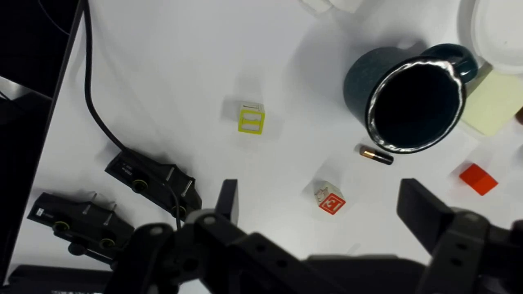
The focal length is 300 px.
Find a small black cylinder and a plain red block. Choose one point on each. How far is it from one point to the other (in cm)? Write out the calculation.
Small black cylinder: at (376, 155), depth ≈ 41.6 cm
Plain red block: at (478, 180), depth ≈ 44.2 cm
Offset in the image plane ≈ 16.5 cm
Depth offset = 44.2 − 41.6 = 2.6 cm
Distance = √(offset in the image plane² + depth offset²) = √(16.5² + 2.6²) = 16.7 cm
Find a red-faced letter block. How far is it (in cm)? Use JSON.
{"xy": [330, 199], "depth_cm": 42.3}
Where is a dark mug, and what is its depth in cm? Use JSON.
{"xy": [408, 102], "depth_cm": 35.8}
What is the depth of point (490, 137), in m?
0.431
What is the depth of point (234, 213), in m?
0.136
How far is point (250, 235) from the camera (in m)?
0.099
